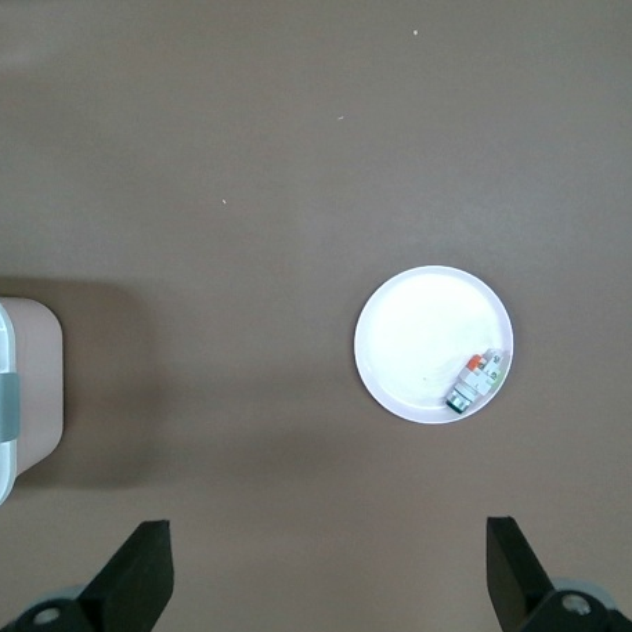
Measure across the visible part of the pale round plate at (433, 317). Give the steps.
True size ≈ 18.4 cm
Edge pixels: (354, 345), (512, 345)
Size in pixels = 512 - 354 = 158 px
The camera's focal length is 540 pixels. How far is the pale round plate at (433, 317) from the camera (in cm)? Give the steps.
Depth = focal length * true size / size in pixels = 540 * 18.4 / 158 = 62.9 cm
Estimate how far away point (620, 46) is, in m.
0.61
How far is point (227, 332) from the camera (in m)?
0.64
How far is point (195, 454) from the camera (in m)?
0.66
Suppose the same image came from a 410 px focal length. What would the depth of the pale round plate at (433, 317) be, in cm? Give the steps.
Depth = focal length * true size / size in pixels = 410 * 18.4 / 158 = 47.7 cm
